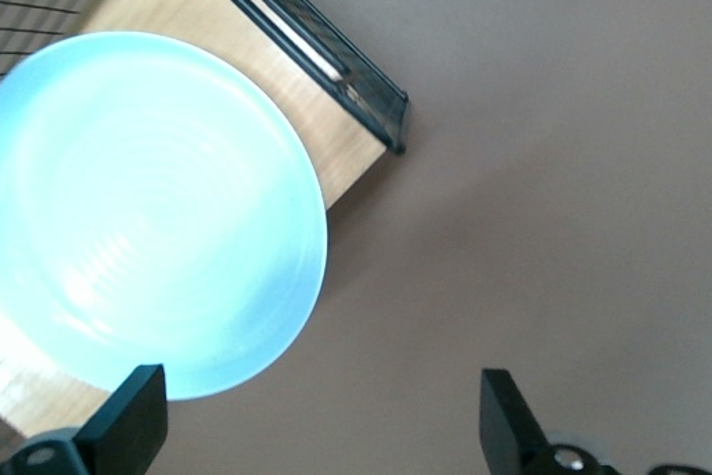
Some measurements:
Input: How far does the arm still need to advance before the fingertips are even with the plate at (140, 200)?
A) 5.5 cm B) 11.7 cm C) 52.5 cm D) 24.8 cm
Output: B) 11.7 cm
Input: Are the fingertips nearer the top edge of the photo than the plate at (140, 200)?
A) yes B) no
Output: B) no
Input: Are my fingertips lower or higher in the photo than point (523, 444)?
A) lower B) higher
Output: B) higher
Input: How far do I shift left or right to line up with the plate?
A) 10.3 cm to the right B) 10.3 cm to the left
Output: B) 10.3 cm to the left
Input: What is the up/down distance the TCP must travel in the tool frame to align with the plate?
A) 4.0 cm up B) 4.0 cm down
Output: A) 4.0 cm up
